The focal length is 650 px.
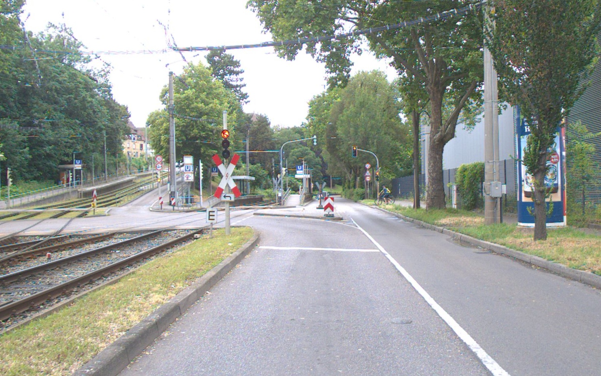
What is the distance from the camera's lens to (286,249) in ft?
52.7

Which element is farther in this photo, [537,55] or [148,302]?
[537,55]

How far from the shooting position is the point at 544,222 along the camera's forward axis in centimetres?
1810

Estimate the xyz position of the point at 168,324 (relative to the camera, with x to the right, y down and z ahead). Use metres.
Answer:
(-1.36, 1.34, 6.83)

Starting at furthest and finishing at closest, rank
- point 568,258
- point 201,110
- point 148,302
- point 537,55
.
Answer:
point 201,110 > point 537,55 > point 568,258 > point 148,302

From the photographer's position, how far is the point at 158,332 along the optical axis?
6450 mm

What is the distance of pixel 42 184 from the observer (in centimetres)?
7643

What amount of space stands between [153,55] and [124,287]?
15034 mm

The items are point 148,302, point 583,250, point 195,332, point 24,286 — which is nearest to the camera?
point 195,332

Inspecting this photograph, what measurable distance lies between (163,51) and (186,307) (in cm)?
1665

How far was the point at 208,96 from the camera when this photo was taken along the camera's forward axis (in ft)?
240

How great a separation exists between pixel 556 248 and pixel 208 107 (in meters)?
59.0

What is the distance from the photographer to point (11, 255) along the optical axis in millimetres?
18573

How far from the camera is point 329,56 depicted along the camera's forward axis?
27.2 metres

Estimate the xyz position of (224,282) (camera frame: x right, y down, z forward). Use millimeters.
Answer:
(-1176, 1395, 10203)

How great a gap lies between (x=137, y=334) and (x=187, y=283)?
3.26 meters

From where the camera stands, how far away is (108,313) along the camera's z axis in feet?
23.7

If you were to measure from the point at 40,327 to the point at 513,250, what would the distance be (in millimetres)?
11504

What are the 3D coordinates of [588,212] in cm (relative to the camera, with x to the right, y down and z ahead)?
(998, 81, 2211)

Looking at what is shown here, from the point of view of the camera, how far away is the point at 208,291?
29.9 feet

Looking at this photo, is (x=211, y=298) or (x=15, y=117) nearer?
(x=211, y=298)

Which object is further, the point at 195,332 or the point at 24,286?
the point at 24,286

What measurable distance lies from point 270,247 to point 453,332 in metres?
9.61
